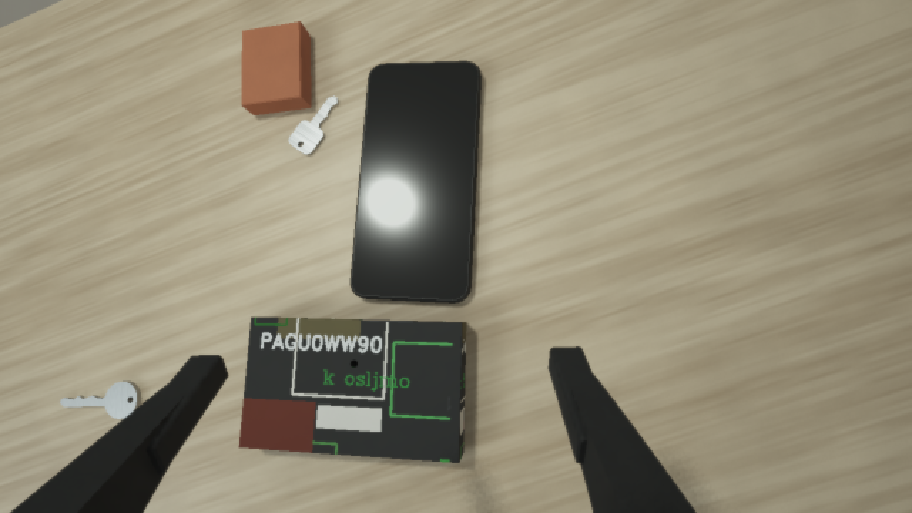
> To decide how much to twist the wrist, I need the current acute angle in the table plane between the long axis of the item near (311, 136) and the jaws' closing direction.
53°.
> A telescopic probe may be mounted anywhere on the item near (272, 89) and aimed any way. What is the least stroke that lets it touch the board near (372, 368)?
13.8cm.
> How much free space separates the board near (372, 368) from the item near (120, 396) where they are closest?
8.3cm.
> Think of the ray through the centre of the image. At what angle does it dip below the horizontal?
79°.
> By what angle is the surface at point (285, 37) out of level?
0°.
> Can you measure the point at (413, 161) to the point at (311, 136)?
7.5cm.
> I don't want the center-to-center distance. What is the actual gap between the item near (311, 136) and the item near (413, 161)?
2.1cm.
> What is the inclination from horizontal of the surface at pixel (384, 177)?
0°.
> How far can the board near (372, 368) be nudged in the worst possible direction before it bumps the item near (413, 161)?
1.1cm.
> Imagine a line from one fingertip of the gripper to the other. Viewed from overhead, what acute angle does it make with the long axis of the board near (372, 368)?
3°.
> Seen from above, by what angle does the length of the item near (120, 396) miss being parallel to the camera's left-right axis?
12°.
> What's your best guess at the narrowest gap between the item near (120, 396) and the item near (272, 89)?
19.2cm.
